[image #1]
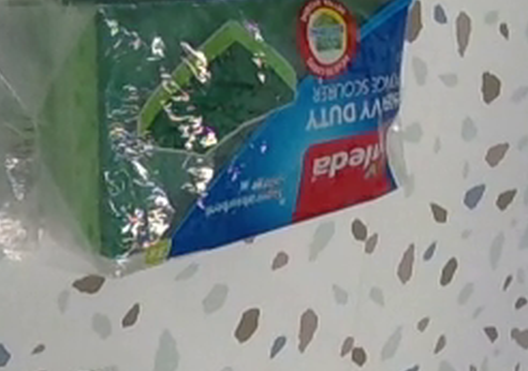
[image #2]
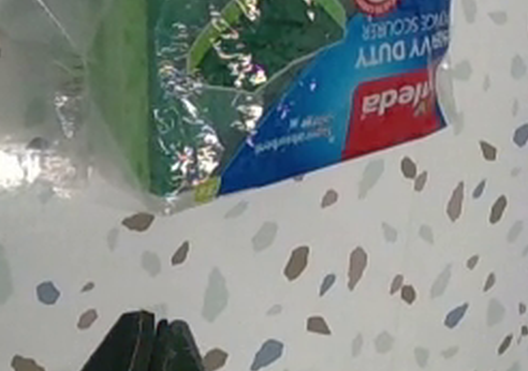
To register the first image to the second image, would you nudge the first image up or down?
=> up
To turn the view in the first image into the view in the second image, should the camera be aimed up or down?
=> down
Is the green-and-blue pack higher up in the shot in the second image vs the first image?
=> yes
